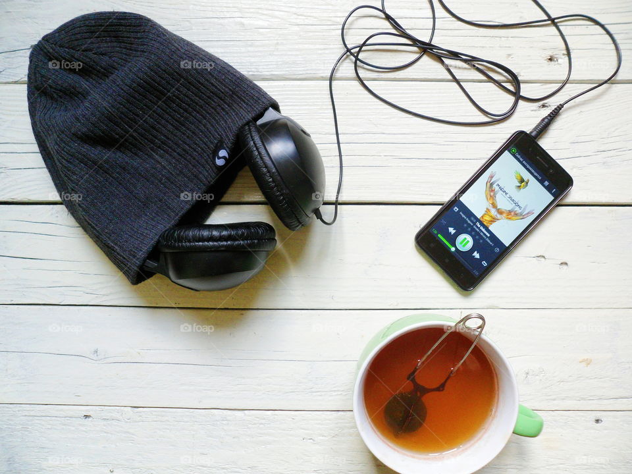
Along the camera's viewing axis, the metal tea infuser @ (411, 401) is 439 millimetres out.
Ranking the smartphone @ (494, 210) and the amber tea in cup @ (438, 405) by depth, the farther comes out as the smartphone.
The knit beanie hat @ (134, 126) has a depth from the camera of 502 millimetres.
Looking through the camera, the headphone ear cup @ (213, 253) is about 441 millimetres away.
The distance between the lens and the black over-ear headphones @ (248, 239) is 445 millimetres.
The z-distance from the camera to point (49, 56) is 510 millimetres.
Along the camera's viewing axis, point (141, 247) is 484 millimetres out.
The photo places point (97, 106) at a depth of 493 millimetres.
